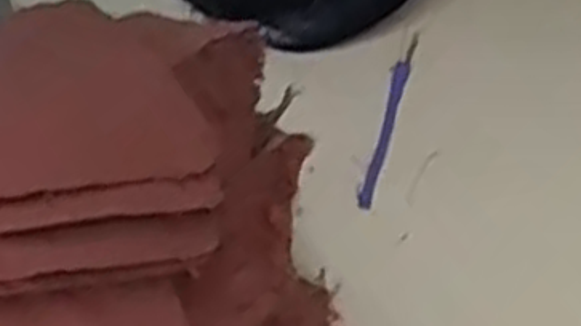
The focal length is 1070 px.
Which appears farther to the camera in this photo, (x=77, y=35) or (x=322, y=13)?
(x=322, y=13)

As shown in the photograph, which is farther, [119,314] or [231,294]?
[231,294]

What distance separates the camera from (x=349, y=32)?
463 mm

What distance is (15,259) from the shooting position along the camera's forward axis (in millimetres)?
250

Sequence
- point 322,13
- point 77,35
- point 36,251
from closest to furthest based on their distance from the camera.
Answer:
point 36,251
point 77,35
point 322,13

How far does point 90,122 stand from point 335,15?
7.68 inches

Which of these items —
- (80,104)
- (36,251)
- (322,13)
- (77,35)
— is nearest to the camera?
(36,251)

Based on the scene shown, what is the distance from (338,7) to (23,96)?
0.20 m

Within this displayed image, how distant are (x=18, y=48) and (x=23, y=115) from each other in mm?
40

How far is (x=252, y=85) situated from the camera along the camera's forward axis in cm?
31.7

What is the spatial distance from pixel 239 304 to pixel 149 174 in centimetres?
5.0

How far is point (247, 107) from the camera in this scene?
31.2 centimetres

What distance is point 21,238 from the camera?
252 millimetres

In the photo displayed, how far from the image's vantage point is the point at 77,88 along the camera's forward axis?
292 mm

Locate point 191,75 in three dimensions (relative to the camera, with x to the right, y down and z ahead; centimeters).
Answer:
(-2.9, -2.5, 30.8)

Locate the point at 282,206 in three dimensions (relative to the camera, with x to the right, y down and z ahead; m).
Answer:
(-0.002, 0.013, 0.307)

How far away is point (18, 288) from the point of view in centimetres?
25.1

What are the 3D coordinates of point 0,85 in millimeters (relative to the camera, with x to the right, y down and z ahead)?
(-79, -21, 289)

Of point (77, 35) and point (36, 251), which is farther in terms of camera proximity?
point (77, 35)

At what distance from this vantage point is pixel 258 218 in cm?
30.3

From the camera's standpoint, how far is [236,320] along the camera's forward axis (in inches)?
11.83

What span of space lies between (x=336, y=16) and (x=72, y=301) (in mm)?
230
